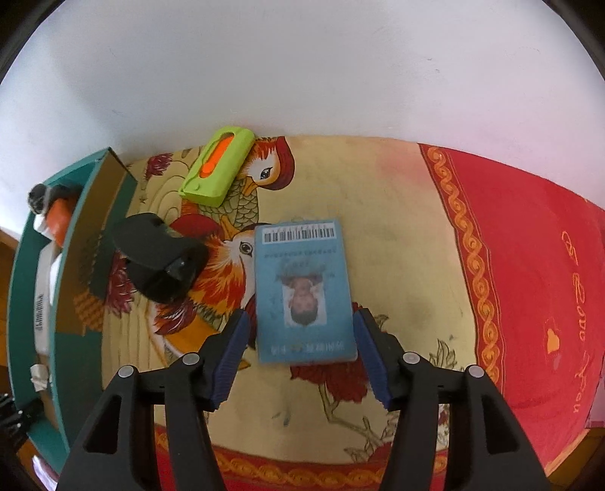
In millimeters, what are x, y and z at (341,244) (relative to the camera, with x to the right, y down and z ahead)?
(25, -6, 139)

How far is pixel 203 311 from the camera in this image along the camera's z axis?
13.3 centimetres

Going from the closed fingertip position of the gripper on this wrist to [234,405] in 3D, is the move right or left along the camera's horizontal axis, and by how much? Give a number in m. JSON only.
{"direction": "left", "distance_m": 0.038}

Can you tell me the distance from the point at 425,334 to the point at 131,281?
0.201m

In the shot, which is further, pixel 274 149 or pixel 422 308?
pixel 274 149

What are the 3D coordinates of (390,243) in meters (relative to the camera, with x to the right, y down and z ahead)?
(0.057, -0.007, 0.139)

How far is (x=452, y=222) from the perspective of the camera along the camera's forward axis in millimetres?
142

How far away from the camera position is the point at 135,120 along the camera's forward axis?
0.150 meters

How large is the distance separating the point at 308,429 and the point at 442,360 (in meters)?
0.089

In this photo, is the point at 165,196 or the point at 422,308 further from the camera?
the point at 165,196

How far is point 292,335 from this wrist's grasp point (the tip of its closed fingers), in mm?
12

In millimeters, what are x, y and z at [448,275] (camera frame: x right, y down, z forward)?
(96, 13, 127)

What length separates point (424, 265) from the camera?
131mm

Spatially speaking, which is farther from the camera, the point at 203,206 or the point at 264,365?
the point at 203,206

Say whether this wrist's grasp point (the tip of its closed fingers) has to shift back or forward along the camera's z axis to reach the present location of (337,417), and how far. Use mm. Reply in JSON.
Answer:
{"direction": "back", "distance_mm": 25}

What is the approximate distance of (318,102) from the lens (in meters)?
0.152

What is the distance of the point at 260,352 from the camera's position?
0.120 metres

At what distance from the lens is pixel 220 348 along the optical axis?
8.4cm

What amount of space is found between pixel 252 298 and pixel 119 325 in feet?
0.356

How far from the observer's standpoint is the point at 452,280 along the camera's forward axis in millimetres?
126

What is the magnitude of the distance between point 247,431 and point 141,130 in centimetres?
26.2

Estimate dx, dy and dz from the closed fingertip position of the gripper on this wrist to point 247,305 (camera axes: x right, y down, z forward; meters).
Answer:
(-0.032, -0.006, 0.004)

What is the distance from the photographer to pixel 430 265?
0.130 meters

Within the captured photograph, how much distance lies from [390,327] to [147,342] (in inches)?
6.12

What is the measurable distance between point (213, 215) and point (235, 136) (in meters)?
0.072
